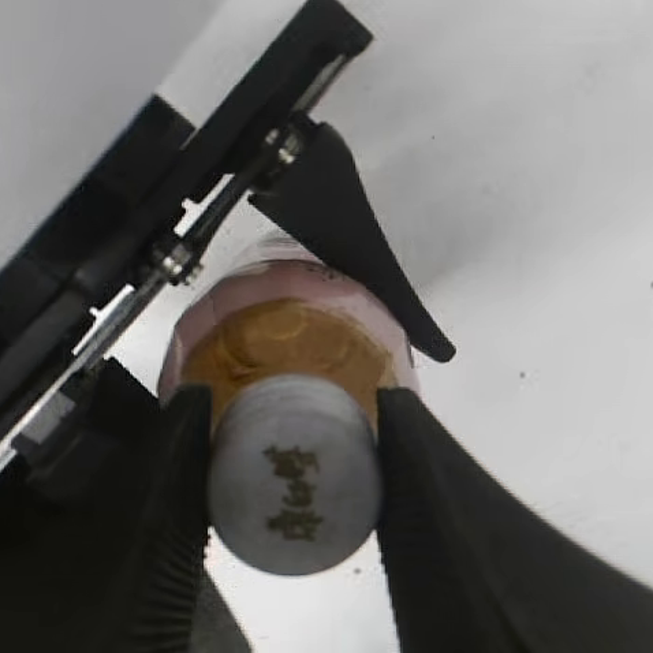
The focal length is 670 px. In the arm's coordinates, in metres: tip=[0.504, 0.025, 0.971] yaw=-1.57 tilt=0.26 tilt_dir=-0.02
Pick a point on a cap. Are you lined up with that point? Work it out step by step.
Cap: pixel (294, 476)
Going straight down, the gripper lands at: (297, 440)
Error right in the picture ≈ -0.001 m
Error up in the picture ≈ 0.002 m
Picture right, in the arm's axes = (cos(yaw), sin(yaw)) = (cos(-1.57), sin(-1.57)) = (0.001, -1.000)
Picture up, in the arm's axes = (-sin(yaw), cos(yaw)) = (1.000, 0.001)
Move = error right · picture right + error up · picture up = -0.001 · (0.001, -1.000) + 0.002 · (1.000, 0.001) = (0.002, 0.001) m
New position = tip + move = (0.504, 0.025) + (0.002, 0.001) = (0.506, 0.026) m
Length of the move = √(0.002² + 0.001²) = 0.002 m
Lined up (within 0.02 m)? 0.002 < 0.02, so yes
